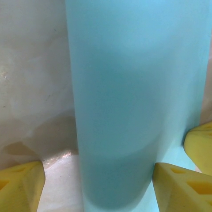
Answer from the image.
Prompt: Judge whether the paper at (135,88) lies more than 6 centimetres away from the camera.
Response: Yes

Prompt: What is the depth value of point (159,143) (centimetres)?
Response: Approximately 10.6 centimetres

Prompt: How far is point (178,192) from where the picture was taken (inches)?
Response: Approximately 2.7 inches

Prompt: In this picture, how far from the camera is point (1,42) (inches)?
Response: Approximately 2.7 inches

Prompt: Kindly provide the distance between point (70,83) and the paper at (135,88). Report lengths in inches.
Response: Approximately 1.3 inches

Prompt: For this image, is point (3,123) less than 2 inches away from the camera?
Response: No

